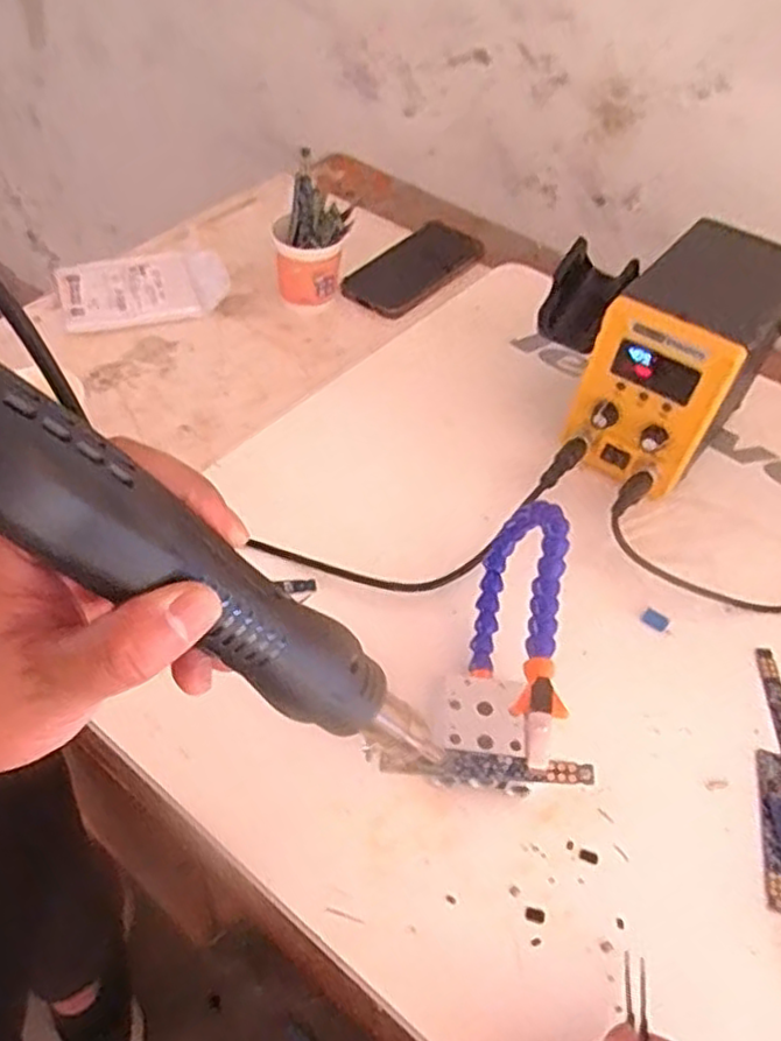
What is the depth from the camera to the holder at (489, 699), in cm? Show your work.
Edges: (554, 503), (490, 756)
Real size across the view ≈ 15.6 cm
Apparent size = √((554 - 490)² + (756 - 503)²) = 261 px
Focal length ≈ 790 px
Depth = focal length · real size / apparent size = 790 · 15.6 / 261 = 47.2 cm
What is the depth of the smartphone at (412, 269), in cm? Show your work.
Edges: (360, 306), (468, 235)
Real size across the view ≈ 13.1 cm
Apparent size = √((468 - 360)² + (306 - 235)²) = 129 px
Depth = focal length · real size / apparent size = 790 · 13.1 / 129 = 80.2 cm
